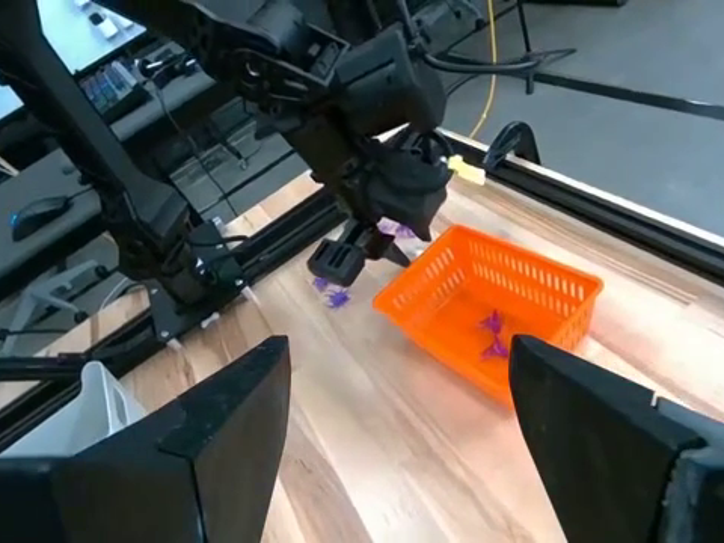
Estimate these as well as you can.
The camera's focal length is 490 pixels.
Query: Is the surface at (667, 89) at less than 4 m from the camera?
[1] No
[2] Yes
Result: 2
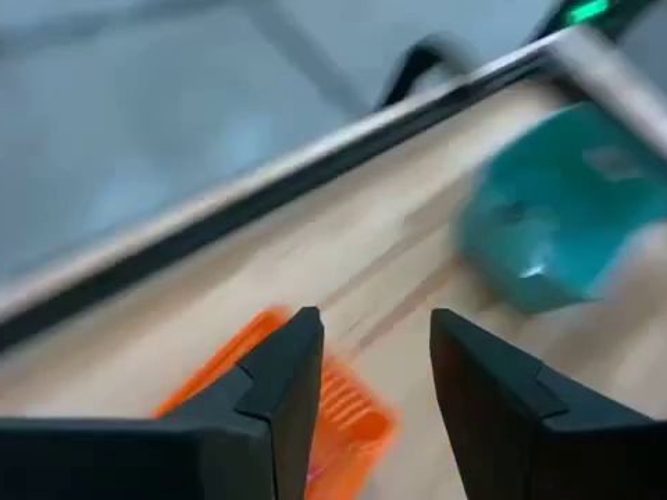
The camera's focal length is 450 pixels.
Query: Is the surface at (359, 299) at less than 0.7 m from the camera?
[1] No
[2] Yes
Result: 2
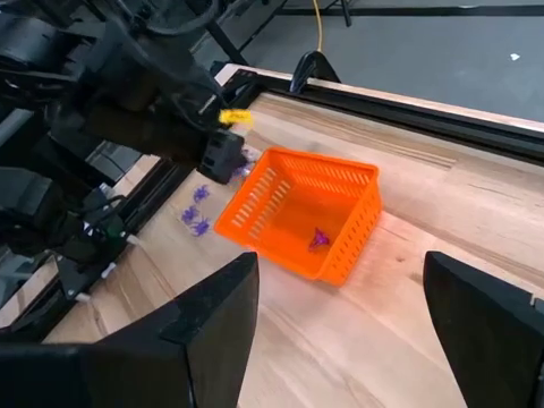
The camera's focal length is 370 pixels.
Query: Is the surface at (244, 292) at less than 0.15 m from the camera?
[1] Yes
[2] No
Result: 1
